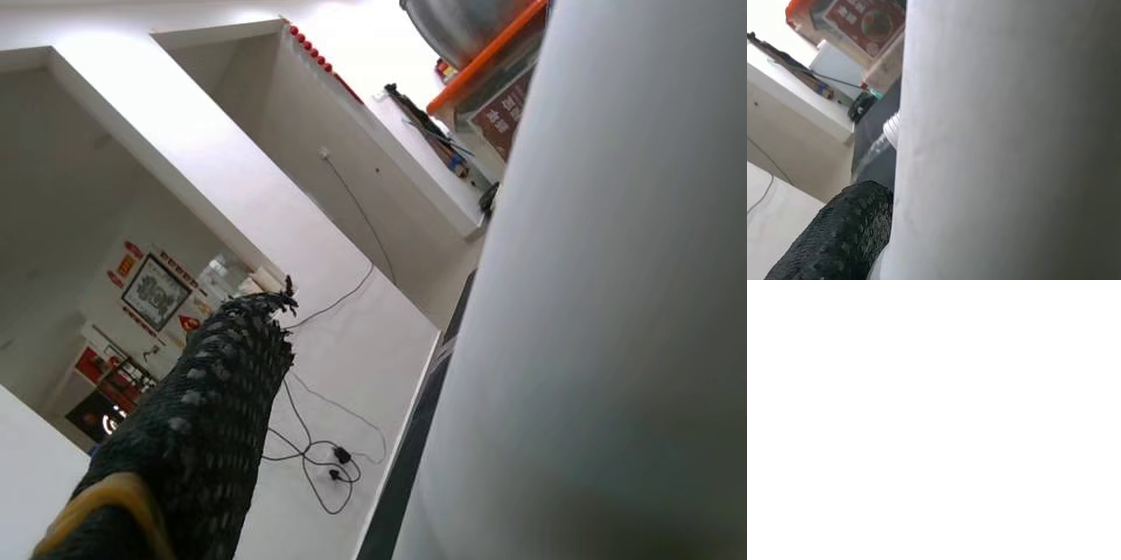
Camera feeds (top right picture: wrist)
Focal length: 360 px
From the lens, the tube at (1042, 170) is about 2 in away.
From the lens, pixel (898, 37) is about 42 in away.
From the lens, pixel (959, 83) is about 2 in away.
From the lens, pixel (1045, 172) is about 2 in away.
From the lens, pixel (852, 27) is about 42 in away.
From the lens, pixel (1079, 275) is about 2 in away.
